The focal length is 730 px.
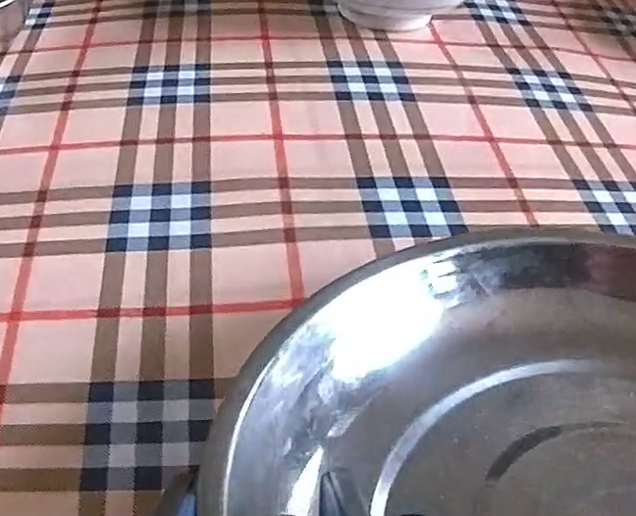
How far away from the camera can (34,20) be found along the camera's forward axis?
42.0cm

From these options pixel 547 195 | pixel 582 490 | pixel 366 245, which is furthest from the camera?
pixel 547 195

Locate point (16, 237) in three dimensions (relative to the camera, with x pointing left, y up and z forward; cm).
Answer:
(12.0, 1.0, 27.6)

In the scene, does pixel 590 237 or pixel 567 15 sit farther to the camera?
pixel 567 15

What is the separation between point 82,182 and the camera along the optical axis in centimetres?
30.2

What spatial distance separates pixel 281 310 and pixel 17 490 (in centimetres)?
10.8

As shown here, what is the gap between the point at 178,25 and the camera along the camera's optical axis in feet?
1.351

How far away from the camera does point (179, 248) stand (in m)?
0.276

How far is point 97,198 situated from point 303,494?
0.172 m

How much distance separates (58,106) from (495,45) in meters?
0.253

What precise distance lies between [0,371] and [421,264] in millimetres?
143

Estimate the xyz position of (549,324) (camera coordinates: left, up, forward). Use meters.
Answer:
(-0.071, -0.019, 0.217)

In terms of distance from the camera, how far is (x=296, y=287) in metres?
0.263

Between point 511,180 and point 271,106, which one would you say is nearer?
point 511,180

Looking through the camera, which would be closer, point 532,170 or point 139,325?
point 139,325

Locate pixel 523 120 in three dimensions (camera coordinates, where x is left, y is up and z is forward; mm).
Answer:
(-105, 71, 360)

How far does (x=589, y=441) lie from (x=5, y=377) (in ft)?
0.610

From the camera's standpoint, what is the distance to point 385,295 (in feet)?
0.662

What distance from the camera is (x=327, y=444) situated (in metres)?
0.184

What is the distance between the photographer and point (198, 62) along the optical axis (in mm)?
379

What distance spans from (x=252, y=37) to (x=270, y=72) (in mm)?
44

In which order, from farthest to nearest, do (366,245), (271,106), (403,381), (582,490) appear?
(271,106)
(366,245)
(403,381)
(582,490)

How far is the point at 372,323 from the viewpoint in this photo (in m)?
0.200
